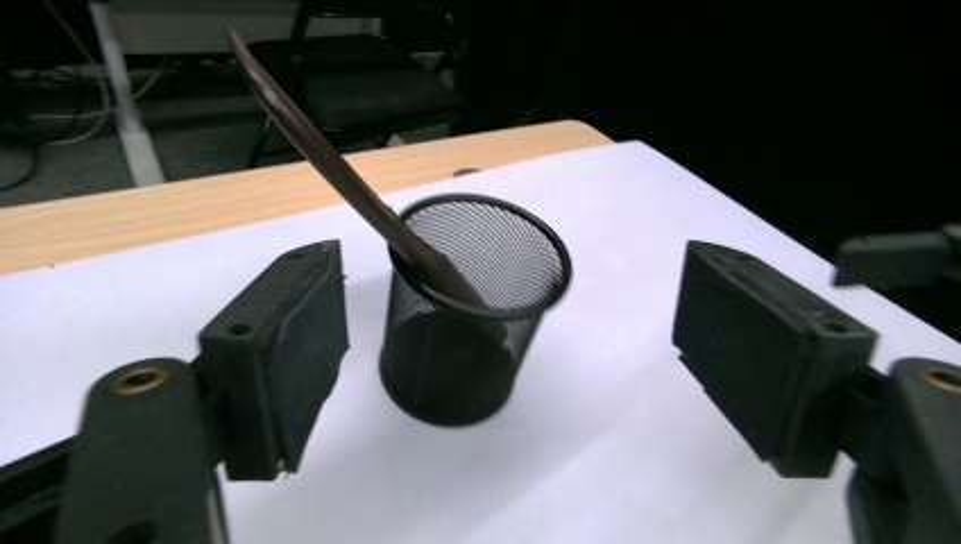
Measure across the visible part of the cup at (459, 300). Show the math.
Actual size ≈ 12.6 cm
Edges: (404, 410), (507, 205)
Apparent size = sqrt((507 - 404)^2 + (410 - 205)^2) = 229 px
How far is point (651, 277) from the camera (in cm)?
41.5
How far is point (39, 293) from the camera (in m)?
0.281
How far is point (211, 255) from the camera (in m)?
0.331
